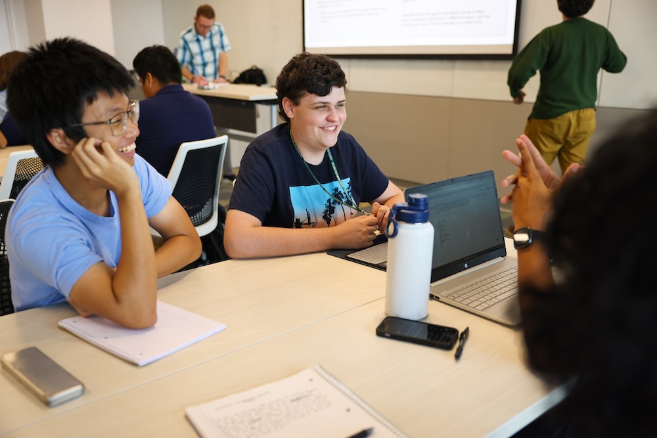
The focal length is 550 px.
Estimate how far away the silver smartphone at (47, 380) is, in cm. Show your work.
Opposite edges: (13, 352), (71, 399)
True size across the line of sight ≈ 12.8 cm
Size in pixels = √((71 − 13)² + (399 − 352)²) = 75 px
Depth = focal length × true size ÷ size in pixels = 550 × 12.8 ÷ 75 = 93.9 cm
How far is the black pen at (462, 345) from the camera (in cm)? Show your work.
Opposite edges: (468, 326), (455, 360)
True size across the line of sight ≈ 6.9 cm
Size in pixels = √((468 − 455)² + (360 − 326)²) = 36 px
Depth = focal length × true size ÷ size in pixels = 550 × 6.9 ÷ 36 = 105.4 cm
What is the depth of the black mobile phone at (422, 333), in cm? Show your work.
Opposite edges: (378, 325), (457, 341)
True size across the line of sight ≈ 15.8 cm
Size in pixels = √((457 − 378)² + (341 − 325)²) = 81 px
Depth = focal length × true size ÷ size in pixels = 550 × 15.8 ÷ 81 = 107.3 cm
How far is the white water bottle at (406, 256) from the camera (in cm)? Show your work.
Opposite edges: (412, 193), (409, 319)
True size across the line of sight ≈ 25.2 cm
Size in pixels = √((412 − 409)² + (319 − 193)²) = 126 px
Depth = focal length × true size ÷ size in pixels = 550 × 25.2 ÷ 126 = 110.0 cm
